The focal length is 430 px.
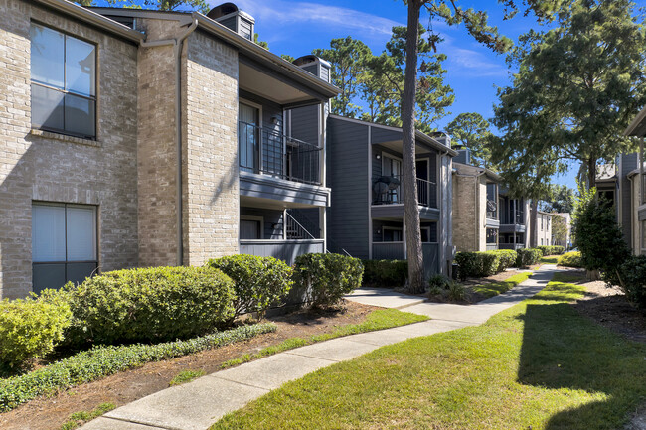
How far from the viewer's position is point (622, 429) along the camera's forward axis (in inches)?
161

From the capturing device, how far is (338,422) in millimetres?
4238

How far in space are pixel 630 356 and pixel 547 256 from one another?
46.5 metres

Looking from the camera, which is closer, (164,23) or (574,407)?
(574,407)

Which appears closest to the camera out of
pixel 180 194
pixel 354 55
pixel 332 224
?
pixel 180 194

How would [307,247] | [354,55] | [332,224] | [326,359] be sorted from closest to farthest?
[326,359] → [307,247] → [332,224] → [354,55]

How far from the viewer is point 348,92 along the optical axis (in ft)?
112

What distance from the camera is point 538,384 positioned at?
17.6ft

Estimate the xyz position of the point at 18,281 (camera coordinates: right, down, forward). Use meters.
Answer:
(-5.16, 1.13, 7.30)

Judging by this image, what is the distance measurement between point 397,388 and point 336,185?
1426cm

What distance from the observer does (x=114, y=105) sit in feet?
30.0

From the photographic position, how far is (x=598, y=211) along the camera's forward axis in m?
12.7

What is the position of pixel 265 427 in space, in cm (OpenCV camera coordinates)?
(-55, 205, 416)

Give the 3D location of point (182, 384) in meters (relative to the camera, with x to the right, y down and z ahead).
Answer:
(-1.73, 2.09, 5.31)

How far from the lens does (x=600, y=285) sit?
57.2 ft

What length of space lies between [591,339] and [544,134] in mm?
14804

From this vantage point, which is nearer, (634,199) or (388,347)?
(388,347)

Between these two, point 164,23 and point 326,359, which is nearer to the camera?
point 326,359

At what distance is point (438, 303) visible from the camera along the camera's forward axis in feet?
43.1

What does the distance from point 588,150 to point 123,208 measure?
1931cm

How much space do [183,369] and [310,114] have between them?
14.2 meters

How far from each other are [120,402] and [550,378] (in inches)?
207

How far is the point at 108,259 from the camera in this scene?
28.9 ft
